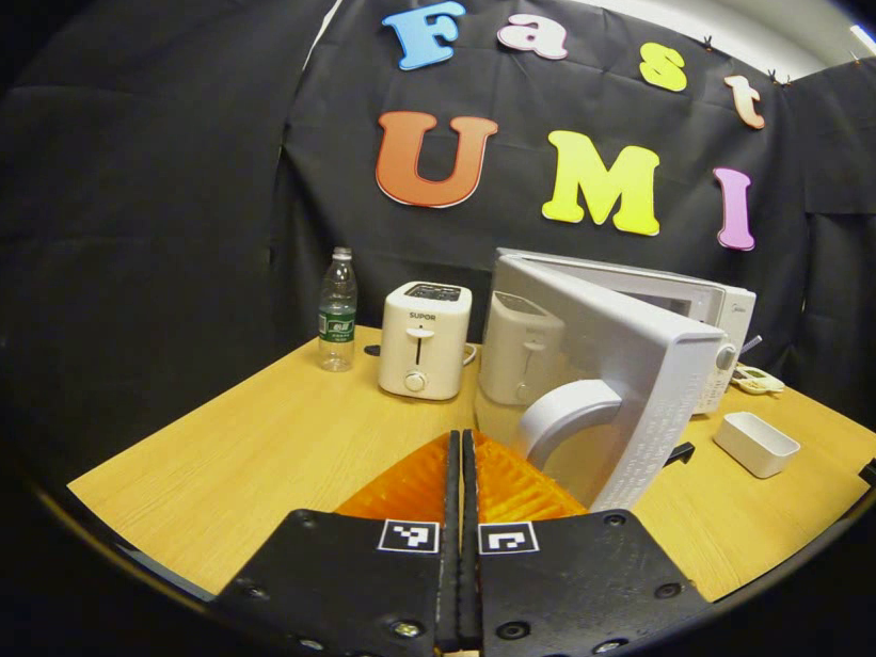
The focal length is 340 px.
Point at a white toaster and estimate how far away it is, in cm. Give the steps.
Location: (425, 325)
Opposite edges: (381, 334), (464, 345)
Size in the image = sqrt((464 - 381)^2 + (345 - 334)^2) = 84 px
Actual size: about 11.6 cm
Distance = focal length * actual size / size in the image = 340 * 11.6 / 84 = 47.0 cm
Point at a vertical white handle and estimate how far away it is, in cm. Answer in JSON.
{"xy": [582, 403], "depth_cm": 13.3}
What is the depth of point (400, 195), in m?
0.839
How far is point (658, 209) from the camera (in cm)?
86.8
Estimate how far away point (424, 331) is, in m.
0.451
